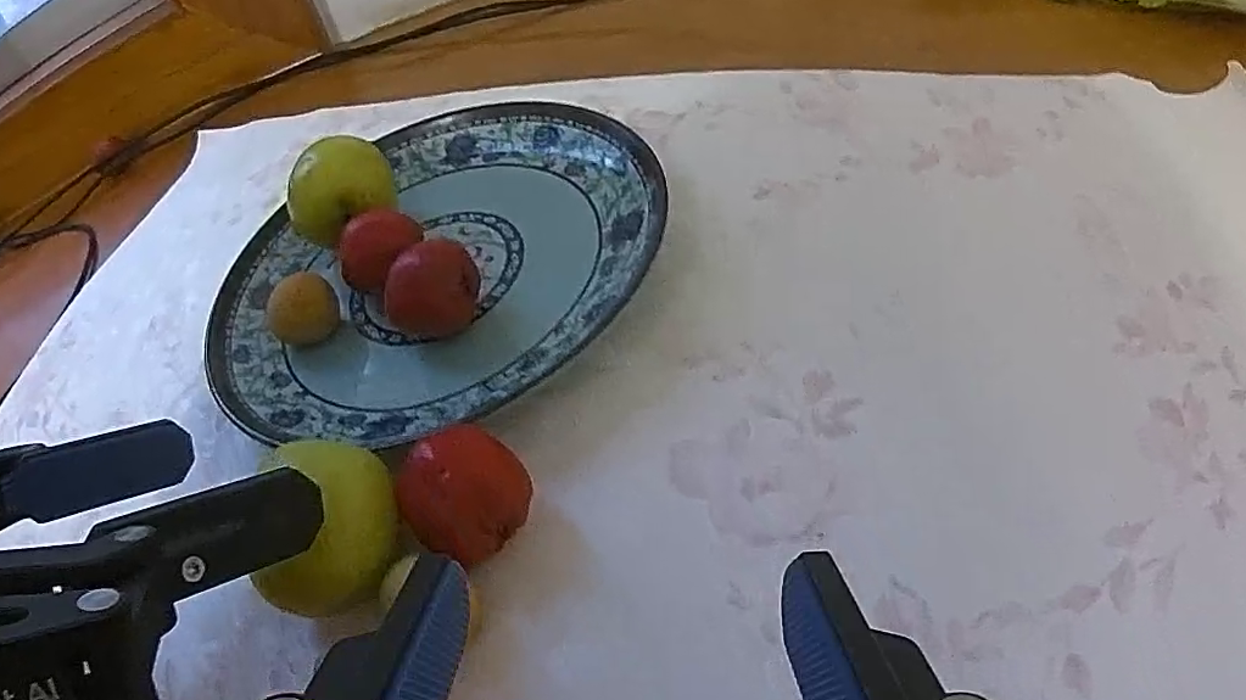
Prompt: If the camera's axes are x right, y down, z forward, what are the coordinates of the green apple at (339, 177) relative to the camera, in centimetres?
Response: -10.9, -7.3, 25.4

